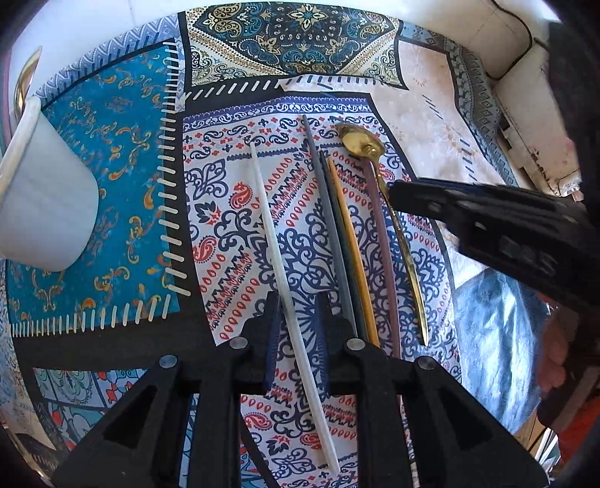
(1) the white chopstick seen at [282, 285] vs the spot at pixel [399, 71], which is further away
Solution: spot at pixel [399, 71]
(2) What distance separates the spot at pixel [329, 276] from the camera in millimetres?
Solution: 138
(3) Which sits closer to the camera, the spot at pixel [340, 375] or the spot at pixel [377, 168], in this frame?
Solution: spot at pixel [340, 375]
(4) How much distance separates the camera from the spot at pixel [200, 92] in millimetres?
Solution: 154
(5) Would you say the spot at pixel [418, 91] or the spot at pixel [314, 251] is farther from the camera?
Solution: spot at pixel [418, 91]
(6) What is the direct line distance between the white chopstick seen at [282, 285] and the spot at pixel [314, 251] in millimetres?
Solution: 28
